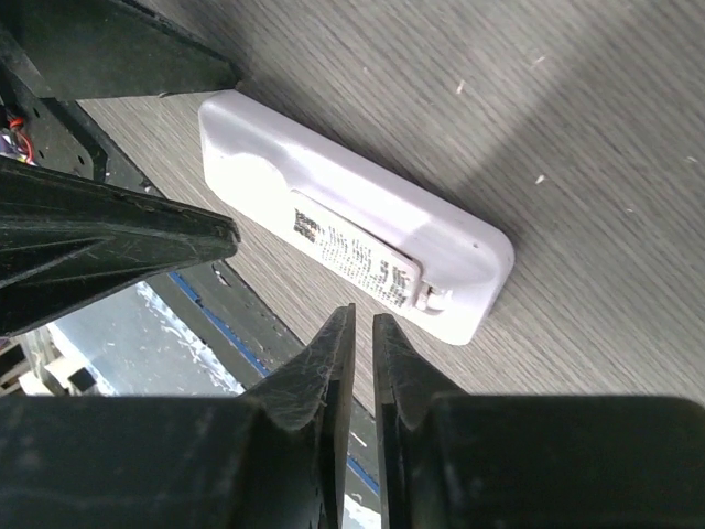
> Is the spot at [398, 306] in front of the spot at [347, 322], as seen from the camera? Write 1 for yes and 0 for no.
0
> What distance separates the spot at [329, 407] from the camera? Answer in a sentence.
That's 79 mm.
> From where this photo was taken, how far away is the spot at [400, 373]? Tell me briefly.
91 mm.
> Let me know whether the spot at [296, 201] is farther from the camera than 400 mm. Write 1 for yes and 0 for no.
0
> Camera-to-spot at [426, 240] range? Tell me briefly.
Approximately 148 mm.
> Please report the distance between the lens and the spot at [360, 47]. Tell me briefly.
Roughly 147 mm.
